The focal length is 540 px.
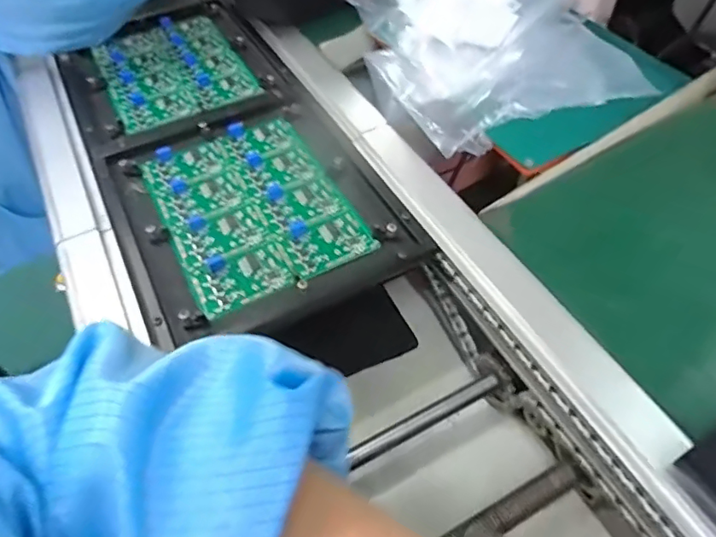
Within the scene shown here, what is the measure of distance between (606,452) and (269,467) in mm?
264

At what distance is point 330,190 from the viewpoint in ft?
1.649

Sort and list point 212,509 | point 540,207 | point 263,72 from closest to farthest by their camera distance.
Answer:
point 212,509
point 540,207
point 263,72

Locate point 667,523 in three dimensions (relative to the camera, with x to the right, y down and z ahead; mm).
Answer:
(185, 152, 339)

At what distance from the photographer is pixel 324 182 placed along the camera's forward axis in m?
0.511

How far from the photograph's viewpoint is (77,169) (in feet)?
1.667

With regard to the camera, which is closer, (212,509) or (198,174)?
(212,509)

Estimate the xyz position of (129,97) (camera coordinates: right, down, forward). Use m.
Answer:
(-0.264, -0.197, 0.602)

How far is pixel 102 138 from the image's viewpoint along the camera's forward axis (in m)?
0.543

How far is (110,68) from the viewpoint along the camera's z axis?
0.642 m

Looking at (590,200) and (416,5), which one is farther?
(416,5)

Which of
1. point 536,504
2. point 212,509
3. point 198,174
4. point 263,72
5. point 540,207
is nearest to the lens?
point 212,509

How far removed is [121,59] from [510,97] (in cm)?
47.7

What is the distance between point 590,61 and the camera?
1.840 ft

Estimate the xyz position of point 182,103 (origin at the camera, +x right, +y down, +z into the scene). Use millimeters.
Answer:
(-201, -189, 599)

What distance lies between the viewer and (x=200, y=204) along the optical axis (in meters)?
0.495

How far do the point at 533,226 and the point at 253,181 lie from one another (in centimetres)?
25.8

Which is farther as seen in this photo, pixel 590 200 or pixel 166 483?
pixel 590 200

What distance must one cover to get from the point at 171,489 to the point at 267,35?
0.605m

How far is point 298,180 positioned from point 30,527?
0.373m

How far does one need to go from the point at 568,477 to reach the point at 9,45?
2.449 feet

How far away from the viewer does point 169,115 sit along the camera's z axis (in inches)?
23.10

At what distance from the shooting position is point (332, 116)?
1.839ft
